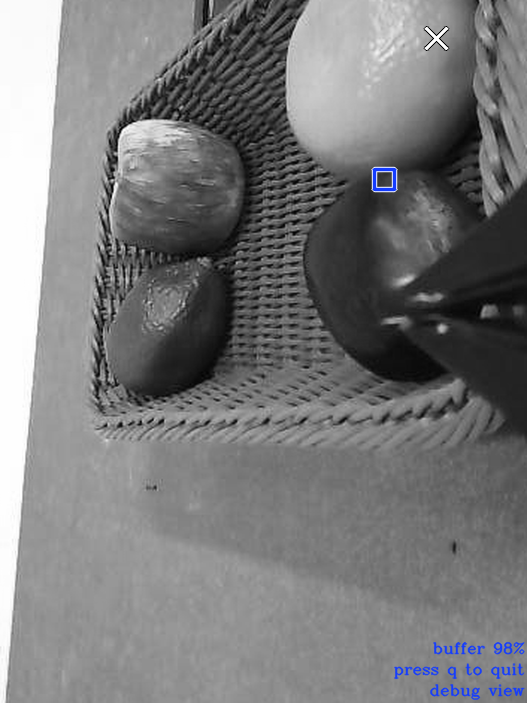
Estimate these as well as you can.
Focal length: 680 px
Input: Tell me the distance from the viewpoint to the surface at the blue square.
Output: 21.3 cm, roughly.
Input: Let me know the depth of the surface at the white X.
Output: The depth is 20.5 cm.
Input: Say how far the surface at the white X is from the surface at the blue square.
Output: roughly 4.6 cm
